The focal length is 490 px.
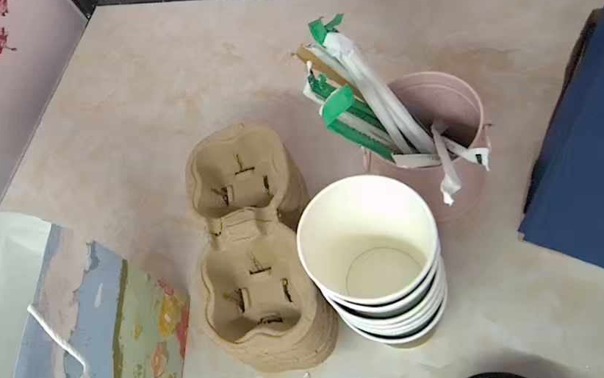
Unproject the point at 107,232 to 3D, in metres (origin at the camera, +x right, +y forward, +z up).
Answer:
(-0.279, 0.677, -0.061)

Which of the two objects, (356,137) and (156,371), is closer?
(356,137)

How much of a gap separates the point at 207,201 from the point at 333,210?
0.520 ft

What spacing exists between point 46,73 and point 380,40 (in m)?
0.623

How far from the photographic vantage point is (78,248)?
406 millimetres

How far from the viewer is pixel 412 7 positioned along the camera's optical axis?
0.693 m

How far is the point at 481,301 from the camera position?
1.767 feet

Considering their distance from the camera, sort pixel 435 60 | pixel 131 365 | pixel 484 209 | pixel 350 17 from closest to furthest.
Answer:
pixel 131 365 → pixel 484 209 → pixel 435 60 → pixel 350 17

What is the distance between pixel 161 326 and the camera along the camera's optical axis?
53.0cm

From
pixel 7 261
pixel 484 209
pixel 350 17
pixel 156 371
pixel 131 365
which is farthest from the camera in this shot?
pixel 350 17

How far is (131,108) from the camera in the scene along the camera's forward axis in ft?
2.503

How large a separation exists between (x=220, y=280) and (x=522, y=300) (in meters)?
0.263

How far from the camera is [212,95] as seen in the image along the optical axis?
72.8 centimetres

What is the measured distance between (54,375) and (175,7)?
638 mm

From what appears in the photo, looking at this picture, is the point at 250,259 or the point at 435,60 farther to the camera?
the point at 435,60

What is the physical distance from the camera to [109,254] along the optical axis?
44.8 cm

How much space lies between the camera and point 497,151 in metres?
0.592

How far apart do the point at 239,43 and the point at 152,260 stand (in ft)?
1.096

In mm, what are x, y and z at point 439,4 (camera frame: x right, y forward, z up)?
(154, 686, 213)

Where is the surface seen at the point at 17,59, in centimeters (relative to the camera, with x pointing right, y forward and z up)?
(-52.7, 81.3, 23.0)

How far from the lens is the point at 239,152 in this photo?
1.770 feet

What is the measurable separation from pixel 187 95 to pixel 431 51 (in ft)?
1.066

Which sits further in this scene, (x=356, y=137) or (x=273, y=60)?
(x=273, y=60)
